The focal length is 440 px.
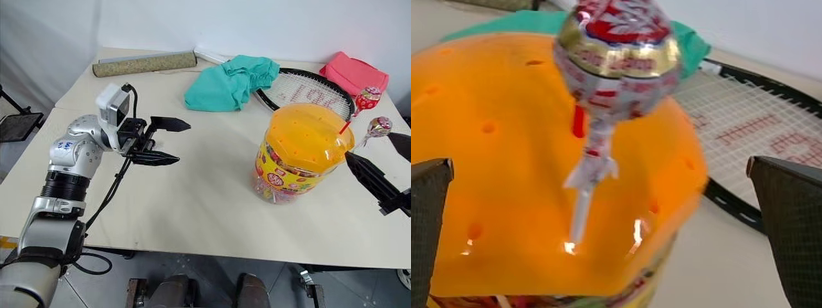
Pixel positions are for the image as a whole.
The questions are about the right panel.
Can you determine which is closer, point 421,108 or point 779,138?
point 421,108

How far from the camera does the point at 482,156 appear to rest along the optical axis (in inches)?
5.54

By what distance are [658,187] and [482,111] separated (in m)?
0.068

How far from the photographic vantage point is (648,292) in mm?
185

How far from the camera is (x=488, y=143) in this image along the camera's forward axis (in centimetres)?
14.4

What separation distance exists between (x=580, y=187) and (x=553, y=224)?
2.4cm

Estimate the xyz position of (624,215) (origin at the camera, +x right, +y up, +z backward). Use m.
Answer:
(0.002, -0.020, -0.143)

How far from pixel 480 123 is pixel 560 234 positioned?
0.159 ft

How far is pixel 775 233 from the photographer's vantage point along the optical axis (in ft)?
0.320

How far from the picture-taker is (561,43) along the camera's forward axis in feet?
0.310

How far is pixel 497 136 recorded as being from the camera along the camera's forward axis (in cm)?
14.5

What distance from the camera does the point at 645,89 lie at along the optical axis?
0.093m

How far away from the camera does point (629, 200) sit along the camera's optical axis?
145 millimetres

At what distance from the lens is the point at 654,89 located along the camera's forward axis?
94mm

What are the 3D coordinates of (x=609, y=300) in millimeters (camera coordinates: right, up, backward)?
(-3, -54, -162)

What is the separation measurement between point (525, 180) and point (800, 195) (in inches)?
3.23

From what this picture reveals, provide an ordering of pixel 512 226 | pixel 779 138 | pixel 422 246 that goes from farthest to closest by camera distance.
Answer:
pixel 779 138
pixel 512 226
pixel 422 246

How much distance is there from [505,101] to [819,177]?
0.107 m

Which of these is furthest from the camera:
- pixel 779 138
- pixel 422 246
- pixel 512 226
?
pixel 779 138

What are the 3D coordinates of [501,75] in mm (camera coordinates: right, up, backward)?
(-44, 30, -165)

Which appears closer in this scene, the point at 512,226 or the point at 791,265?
the point at 791,265

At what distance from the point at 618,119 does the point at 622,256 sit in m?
0.057

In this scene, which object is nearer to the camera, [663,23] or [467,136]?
[663,23]
